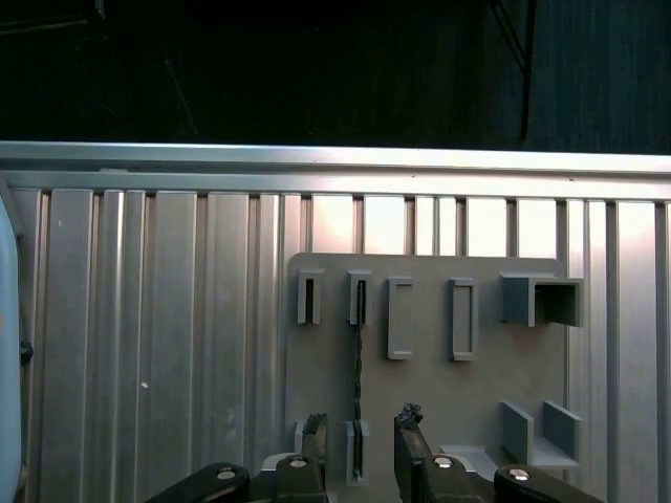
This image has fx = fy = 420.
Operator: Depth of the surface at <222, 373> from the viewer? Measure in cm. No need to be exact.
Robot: 31 centimetres
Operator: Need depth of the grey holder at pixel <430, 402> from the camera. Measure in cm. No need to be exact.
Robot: 31 centimetres
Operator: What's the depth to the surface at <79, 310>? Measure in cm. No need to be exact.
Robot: 31 centimetres
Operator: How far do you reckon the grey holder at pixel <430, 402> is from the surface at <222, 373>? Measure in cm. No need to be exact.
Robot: 16 centimetres
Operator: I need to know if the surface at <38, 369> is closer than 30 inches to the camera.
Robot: yes
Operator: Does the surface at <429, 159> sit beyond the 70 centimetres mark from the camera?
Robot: no
